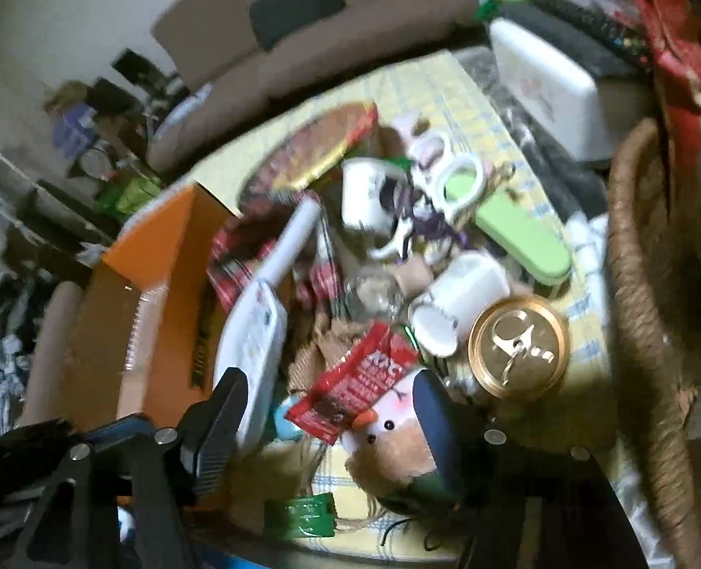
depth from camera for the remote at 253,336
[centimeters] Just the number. 18.2
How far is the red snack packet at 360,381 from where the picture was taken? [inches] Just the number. 5.8
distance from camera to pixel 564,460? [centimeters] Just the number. 6.3
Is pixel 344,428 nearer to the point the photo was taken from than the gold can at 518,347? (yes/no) no
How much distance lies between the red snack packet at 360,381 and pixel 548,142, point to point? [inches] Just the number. 10.1
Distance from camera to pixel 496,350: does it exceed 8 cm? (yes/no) yes
